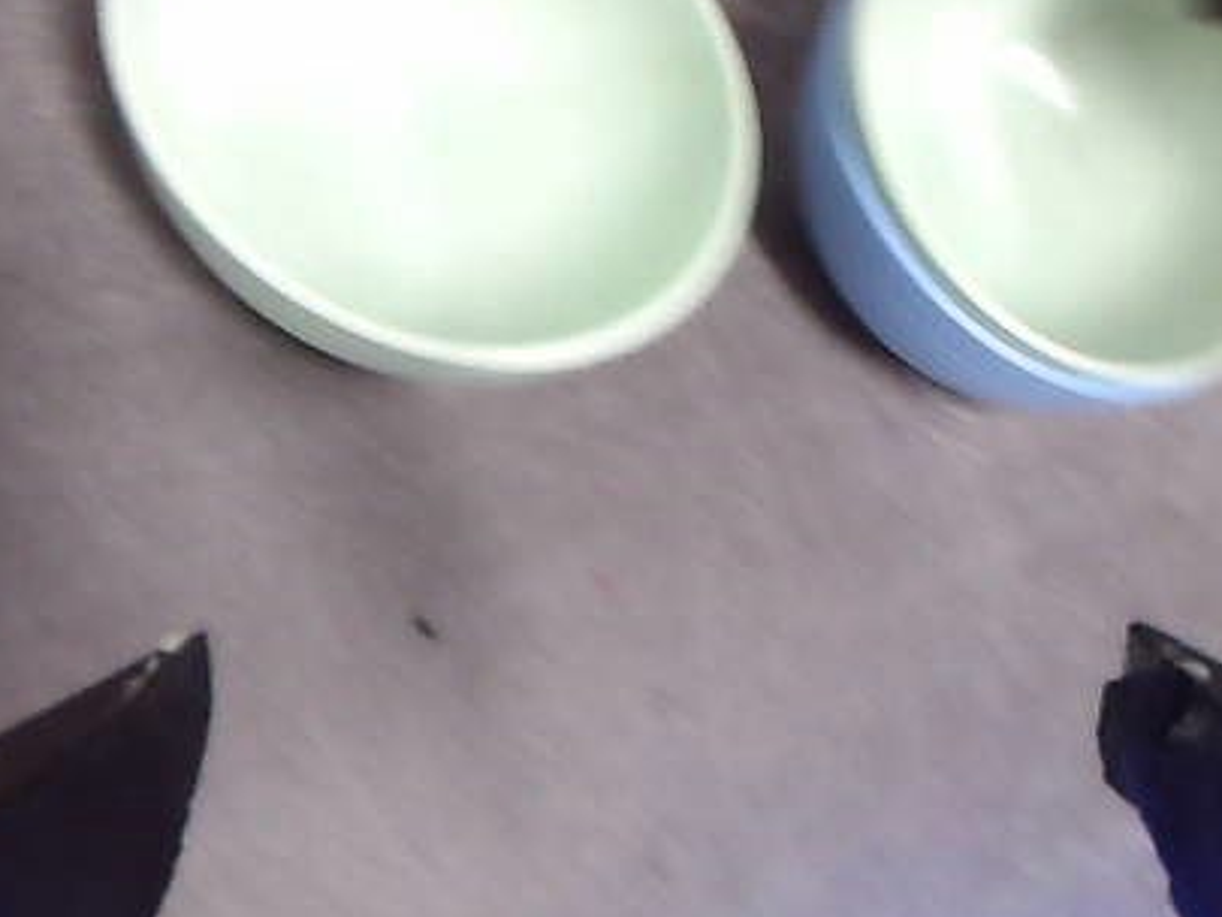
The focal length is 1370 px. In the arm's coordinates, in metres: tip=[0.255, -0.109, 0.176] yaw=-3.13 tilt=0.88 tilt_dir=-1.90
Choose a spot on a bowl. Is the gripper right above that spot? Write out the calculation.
Bowl: pixel (432, 88)
Going straight down, the gripper lands at: (344, 883)
Offset right in the image ≈ 0.001 m
Offset up in the image ≈ 0.189 m
Image right, in the arm's axes = (cos(yaw), sin(yaw)) = (cos(-3.13), sin(-3.13)) = (-1.000, -0.012)
Image up, in the arm's axes = (-sin(yaw), cos(yaw)) = (0.012, -1.000)
Move = offset right × image right + offset up × image up = 0.001 × (-1.000, -0.012) + 0.189 × (0.012, -1.000) = (0.001, -0.189) m
Goal = tip + move = (0.255, -0.109) + (0.001, -0.189) = (0.256, -0.298) m
Length of the move = √(0.001² + (-0.189)²) = 0.189 m
Lined up (within 0.02 m)? 0.189 ≥ 0.02, so no
